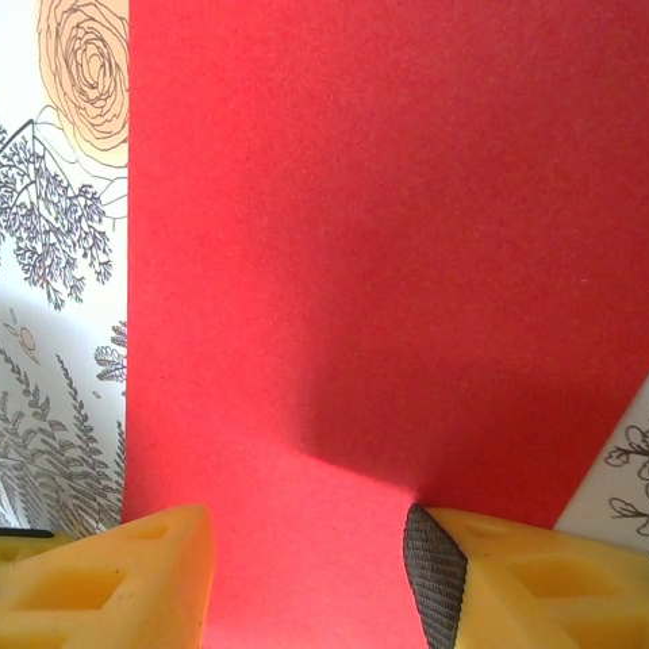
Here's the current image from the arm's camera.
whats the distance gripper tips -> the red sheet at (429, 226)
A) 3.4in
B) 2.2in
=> B)
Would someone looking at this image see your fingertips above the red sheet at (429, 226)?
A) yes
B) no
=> B)
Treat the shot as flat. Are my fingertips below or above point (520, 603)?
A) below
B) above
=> B)
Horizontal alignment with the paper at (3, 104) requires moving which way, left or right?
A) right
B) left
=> B)
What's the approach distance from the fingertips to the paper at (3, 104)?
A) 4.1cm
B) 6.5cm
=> B)
